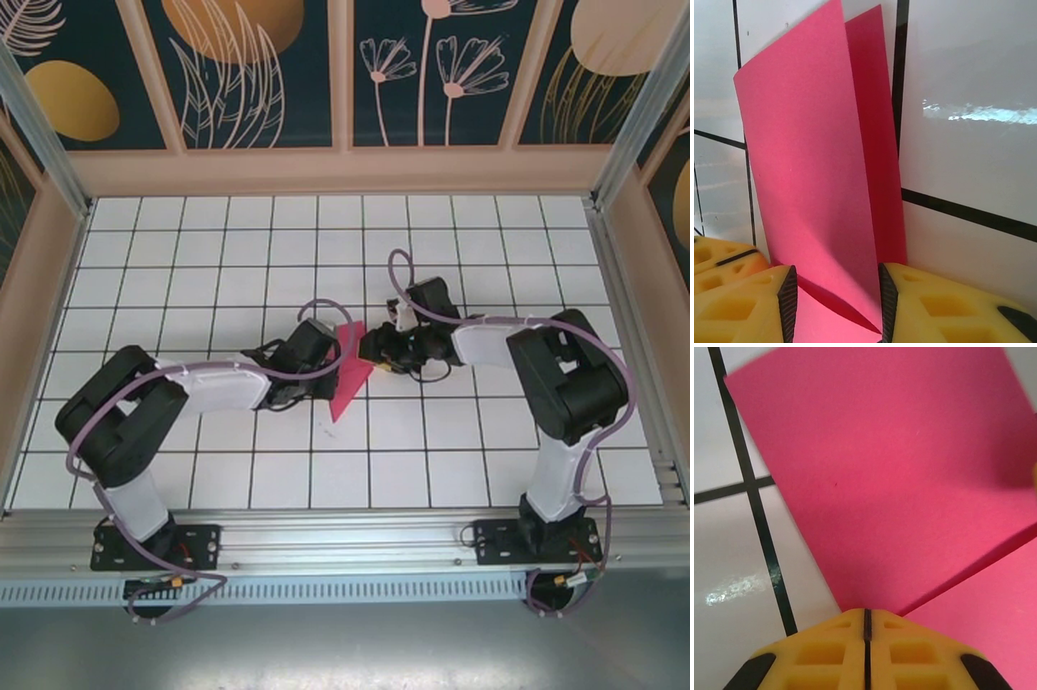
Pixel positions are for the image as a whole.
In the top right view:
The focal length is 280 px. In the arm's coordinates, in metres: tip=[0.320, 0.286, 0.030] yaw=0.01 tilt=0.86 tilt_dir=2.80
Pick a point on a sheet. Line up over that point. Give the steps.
Sheet: pixel (810, 179)
Where the gripper would land: (870, 260)
Error right in the picture: about -0.033 m
Error up in the picture: about 0.026 m
Picture right, in the arm's axes = (cos(yaw), sin(yaw)) = (cos(0.01), sin(0.01)) = (1.000, 0.010)
Picture up, in the arm's axes = (-sin(yaw), cos(yaw)) = (-0.010, 1.000)
Move = error right * picture right + error up * picture up = -0.033 * (1.000, 0.010) + 0.026 * (-0.010, 1.000) = (-0.033, 0.026) m
New position = tip + move = (0.320, 0.286) + (-0.033, 0.026) = (0.287, 0.312) m
Distance to move = sqrt((-0.033)^2 + 0.026^2) = 0.042 m
Lined up before the move (within 0.02 m)? 0.042 >= 0.02, so no
